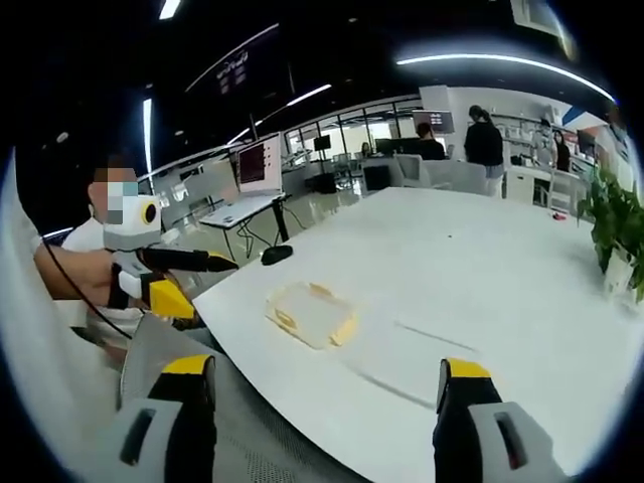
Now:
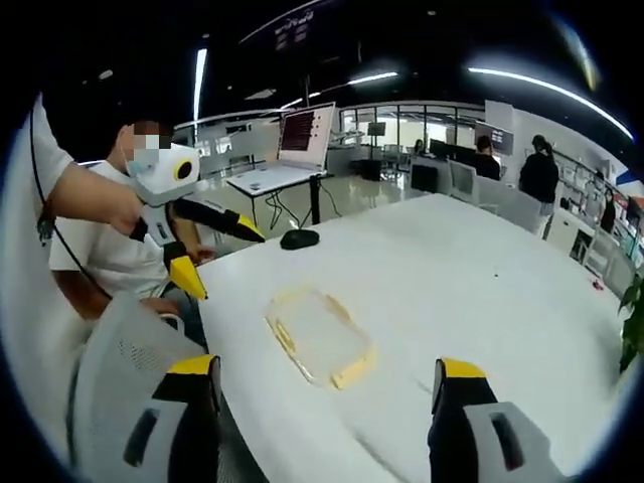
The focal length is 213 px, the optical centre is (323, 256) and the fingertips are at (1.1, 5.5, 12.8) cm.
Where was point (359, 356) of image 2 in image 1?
[347, 318]
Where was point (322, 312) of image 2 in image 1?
[309, 298]
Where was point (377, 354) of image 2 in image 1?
[362, 313]
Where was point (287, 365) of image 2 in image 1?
[292, 343]
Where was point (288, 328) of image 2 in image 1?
[287, 313]
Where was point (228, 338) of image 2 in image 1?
[239, 339]
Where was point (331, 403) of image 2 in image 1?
[334, 358]
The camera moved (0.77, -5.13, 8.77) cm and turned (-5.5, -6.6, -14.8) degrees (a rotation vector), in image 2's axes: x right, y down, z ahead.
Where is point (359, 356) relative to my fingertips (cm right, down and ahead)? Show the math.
Match in image 1: (347, 318)
Lens distortion: too large to triangulate
Estimated depth ≈ 27.0 cm
Right of the camera ≈ 5.1 cm
Down from the camera ≈ 14.0 cm
Offset = (right, down, depth) - fingertips = (5.1, 14.0, 27.0) - (1.1, 5.5, 12.8) = (4.0, 8.5, 14.2) cm
If I closed now, would that point be between the fingertips? no
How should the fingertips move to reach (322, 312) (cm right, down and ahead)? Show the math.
Match in image 1: (309, 298)
Lens distortion: small
Without the rotation = (309, 298) rotated by (5.5, 6.6, 14.8) degrees = (326, 275)
Shift in y = 275 - 312 = -37 px
Pixels from centre = 275 - 256 = 19 px
Depth = (focal length × move down - pixels from centre × move ahead) / shift = (213 × (-5.13) - 19 × 8.77) / (-37) = (-1092.69 - 166.63) / (-37) = -1259.32 / (-37) = 34.0 cm
Right of the camera ≈ -0.1 cm
Down from the camera ≈ 9.2 cm
Offset = (right, down, depth) - fingertips = (-0.1, 9.2, 34.0) - (1.1, 5.5, 12.8) = (-1.2, 3.7, 21.2) cm
If I closed now, would that point be between the fingertips? no
